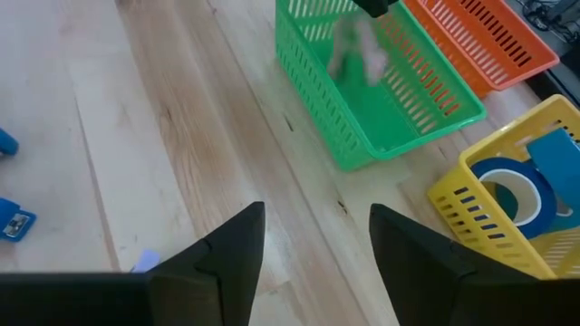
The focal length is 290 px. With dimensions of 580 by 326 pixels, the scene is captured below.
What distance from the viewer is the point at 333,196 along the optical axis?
0.220 metres

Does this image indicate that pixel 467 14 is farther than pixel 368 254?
Yes

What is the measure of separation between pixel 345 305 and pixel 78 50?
10.34 inches

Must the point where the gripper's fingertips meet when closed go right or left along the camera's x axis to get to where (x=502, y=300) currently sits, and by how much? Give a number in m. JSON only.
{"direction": "right", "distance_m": 0.024}

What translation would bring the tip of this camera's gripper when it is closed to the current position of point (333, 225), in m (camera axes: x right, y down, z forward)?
(0.020, 0.024, 0.101)

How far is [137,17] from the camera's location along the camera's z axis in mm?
244

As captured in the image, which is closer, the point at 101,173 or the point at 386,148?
the point at 101,173

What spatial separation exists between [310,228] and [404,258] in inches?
5.02

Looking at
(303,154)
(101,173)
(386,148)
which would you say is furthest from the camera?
(386,148)

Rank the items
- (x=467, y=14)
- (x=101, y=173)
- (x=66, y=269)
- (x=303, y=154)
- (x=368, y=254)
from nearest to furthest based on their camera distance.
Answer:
1. (x=66, y=269)
2. (x=101, y=173)
3. (x=368, y=254)
4. (x=303, y=154)
5. (x=467, y=14)

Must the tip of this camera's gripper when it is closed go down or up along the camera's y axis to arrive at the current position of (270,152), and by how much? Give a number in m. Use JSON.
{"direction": "up", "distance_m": 0.028}

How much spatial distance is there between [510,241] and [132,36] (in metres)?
0.308

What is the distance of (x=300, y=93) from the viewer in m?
0.242

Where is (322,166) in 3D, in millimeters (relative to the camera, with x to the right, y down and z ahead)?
(24, 1, 228)

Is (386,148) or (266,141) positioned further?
(386,148)

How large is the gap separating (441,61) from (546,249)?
0.167m

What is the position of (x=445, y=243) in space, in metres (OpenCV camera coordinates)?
(0.039, 0.020, 0.073)

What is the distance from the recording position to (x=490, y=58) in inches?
12.46

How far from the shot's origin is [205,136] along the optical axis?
214 mm

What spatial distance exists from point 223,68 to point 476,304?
0.236m

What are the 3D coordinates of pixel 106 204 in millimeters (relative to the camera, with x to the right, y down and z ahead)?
(-112, 24, 178)

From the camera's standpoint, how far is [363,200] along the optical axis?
22.5cm

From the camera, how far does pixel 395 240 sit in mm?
85

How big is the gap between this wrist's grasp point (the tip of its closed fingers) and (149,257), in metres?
0.102

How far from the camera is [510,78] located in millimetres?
306

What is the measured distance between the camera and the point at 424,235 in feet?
0.255

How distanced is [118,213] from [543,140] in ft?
0.976
